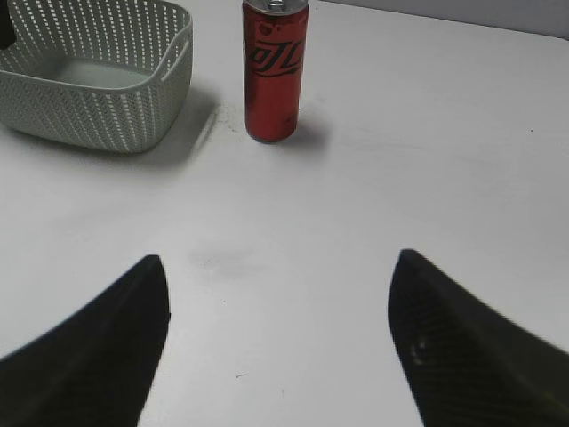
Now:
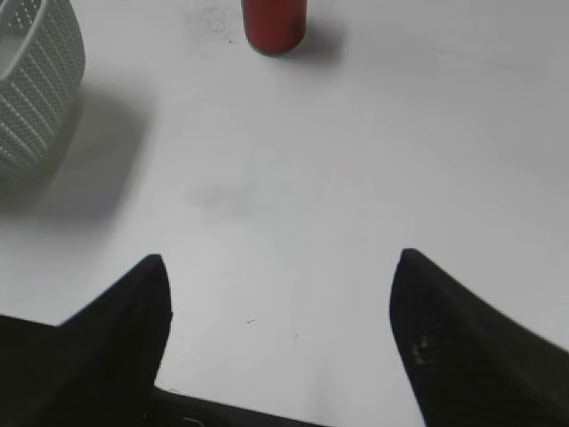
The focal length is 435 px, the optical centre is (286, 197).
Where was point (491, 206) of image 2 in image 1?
[462, 275]
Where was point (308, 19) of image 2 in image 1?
[300, 114]
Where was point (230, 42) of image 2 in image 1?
[233, 130]
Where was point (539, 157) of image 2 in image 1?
[501, 235]
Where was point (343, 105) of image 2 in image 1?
[329, 184]
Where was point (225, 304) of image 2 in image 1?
[216, 358]
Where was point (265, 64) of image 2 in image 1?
[262, 149]
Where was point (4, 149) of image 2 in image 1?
moved
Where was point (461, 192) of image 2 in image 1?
[435, 262]
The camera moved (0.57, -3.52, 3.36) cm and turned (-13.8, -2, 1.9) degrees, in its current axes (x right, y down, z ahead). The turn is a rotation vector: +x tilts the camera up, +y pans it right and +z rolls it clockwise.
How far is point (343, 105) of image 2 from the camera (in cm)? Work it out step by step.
Same point in image 1: (329, 184)
Lens distortion: small
With the camera's turn undone = (329, 184) rotated by (13.8, 2, -1.9) degrees = (344, 74)
Parallax in y = 74 - 105 = -31 px
Pixels from centre = 74 - 197 = -123 px
Depth = (focal length * move down - pixels from centre * move ahead) / parallax = (435 * (-3.52) - (-123) * 3.36) / (-31) = (-1531.2 - (-413.28)) / (-31) = -1117.92 / (-31) = 36.1 cm
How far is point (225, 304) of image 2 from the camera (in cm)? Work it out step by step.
Same point in image 1: (216, 358)
Lens distortion: small
With the camera's turn undone = (216, 358) rotated by (13.8, 2, -1.9) degrees = (238, 248)
Parallax in y = 248 - 304 = -56 px
Pixels from centre = 248 - 197 = 51 px
Depth = (focal length * move down - pixels from centre * move ahead) / parallax = (435 * (-3.52) - 51 * 3.36) / (-56) = (-1531.2 - 171.36) / (-56) = -1702.56 / (-56) = 30.4 cm
